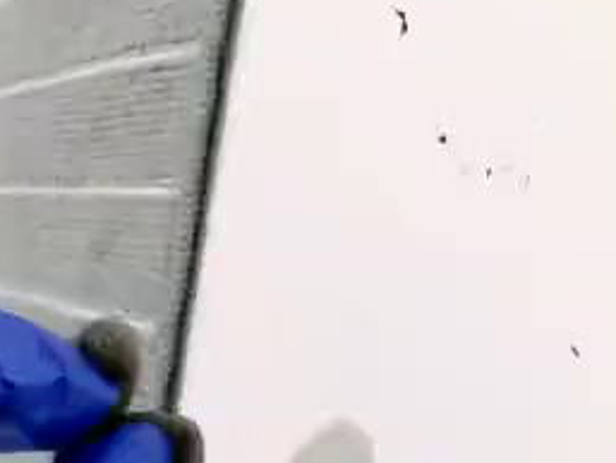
the depth at the spot at (231, 454), in cm? 17.3
distance camera the spot at (396, 75)
[cm] 15.4
More than 8 cm between the camera and the spot at (276, 346)? yes
checking depth order, the spot at (272, 65) or the spot at (480, 238) nearer the camera? spot at (480, 238)
From the camera, how far is the spot at (528, 13), in cm? 13.6
Taking depth into account, what's the distance between the spot at (396, 75) and the spot at (272, 65), in cm? 3.2
Quick check: how far is the spot at (276, 346) from the spot at (231, 454), in cm? 2.1
